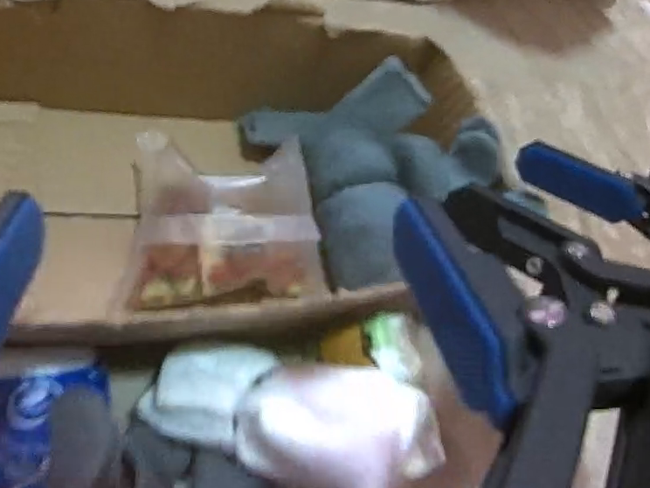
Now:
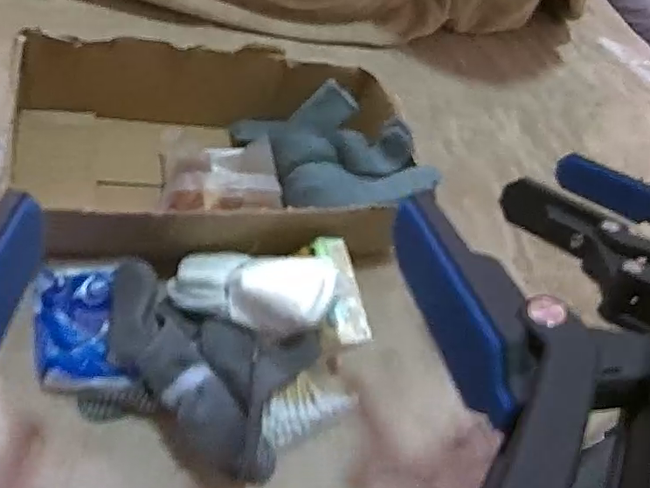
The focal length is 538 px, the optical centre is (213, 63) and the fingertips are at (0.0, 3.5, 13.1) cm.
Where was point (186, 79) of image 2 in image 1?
[175, 51]
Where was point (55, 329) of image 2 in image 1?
out of view
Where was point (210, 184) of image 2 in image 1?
[211, 234]
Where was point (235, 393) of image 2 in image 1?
out of view
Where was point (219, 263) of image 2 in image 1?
[224, 374]
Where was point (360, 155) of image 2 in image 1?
[432, 173]
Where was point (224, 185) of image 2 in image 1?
[231, 241]
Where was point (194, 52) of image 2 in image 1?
[186, 13]
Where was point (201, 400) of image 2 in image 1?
out of view
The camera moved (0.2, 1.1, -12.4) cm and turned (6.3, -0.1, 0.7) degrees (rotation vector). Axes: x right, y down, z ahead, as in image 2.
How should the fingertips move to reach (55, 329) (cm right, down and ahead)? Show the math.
Match in image 1: out of view, so can't triangulate
Depth by eye ≈ 23.2 cm
Right of the camera ≈ -7.7 cm
Down from the camera ≈ 13.0 cm
From the fingertips = (right, down, depth) - fingertips = (-7.7, 13.0, 23.2) - (0.0, 3.5, 13.1) = (-7.7, 9.5, 10.1) cm
Between the fingers? no
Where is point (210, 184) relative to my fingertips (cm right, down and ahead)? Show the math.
Match in image 1: (211, 234)
Lens distortion: small
With the camera's turn undone = (211, 234) rotated by (-6.3, 0.1, -0.7) degrees = (214, 302)
Parallax in y = 302 - 184 = 118 px
Pixels from centre = 302 - 63 = 239 px
Depth = (focal length * move down - pixels from centre * move ahead) / parallax = (538 * 1.1 - 239 * (-12.4)) / 118 = (591.8 - (-2963.6)) / 118 = 3555.4 / 118 = 30.1 cm
Right of the camera = (x - centre x) * depth / focal length = (210 - 213) * 30.1 / 538 = -0.2 cm
Down from the camera = (y - centre y) * depth / focal length = (184 - 63) * 30.1 / 538 = 6.8 cm
From the fingertips = (right, down, depth) - fingertips = (-0.2, 6.8, 30.1) - (0.0, 3.5, 13.1) = (-0.2, 3.3, 17.0) cm
Between the fingers? no
